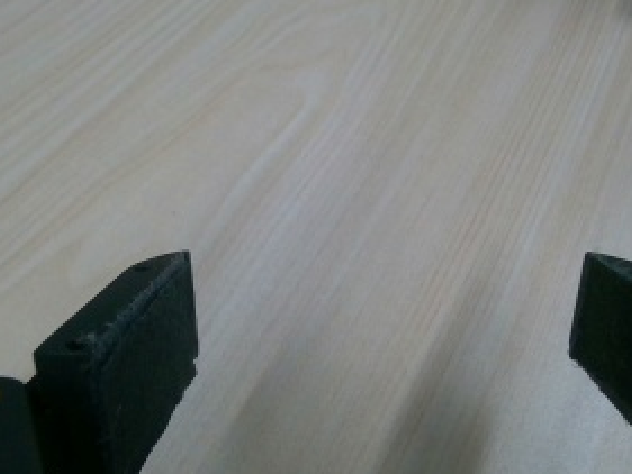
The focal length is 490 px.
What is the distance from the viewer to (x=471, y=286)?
0.456 feet

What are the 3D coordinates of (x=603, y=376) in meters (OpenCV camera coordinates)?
(0.051, 0.025, 0.083)

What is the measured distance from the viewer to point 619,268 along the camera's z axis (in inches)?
3.20

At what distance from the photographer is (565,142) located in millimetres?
166

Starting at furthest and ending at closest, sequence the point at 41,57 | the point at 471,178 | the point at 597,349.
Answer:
1. the point at 41,57
2. the point at 471,178
3. the point at 597,349

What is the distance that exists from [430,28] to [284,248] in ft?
0.38

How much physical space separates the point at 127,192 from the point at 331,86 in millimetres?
81

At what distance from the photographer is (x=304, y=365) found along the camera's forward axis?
0.422 ft

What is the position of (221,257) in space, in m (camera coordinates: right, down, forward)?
(-0.028, 0.006, 0.146)

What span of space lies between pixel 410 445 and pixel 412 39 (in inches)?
6.00

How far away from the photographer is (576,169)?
15.9cm

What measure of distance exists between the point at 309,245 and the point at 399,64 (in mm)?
87

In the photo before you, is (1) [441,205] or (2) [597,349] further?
(1) [441,205]

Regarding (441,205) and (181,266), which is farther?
(441,205)

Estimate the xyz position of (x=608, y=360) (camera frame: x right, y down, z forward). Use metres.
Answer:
(0.051, 0.022, 0.082)

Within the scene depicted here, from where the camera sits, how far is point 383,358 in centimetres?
12.9

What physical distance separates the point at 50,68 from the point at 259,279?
0.12 metres

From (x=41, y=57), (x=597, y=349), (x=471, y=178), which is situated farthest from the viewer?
(x=41, y=57)

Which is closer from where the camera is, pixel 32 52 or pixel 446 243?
pixel 446 243

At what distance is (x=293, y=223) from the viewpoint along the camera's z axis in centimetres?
15.1

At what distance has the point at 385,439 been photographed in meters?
0.12

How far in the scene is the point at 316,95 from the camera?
7.05 inches
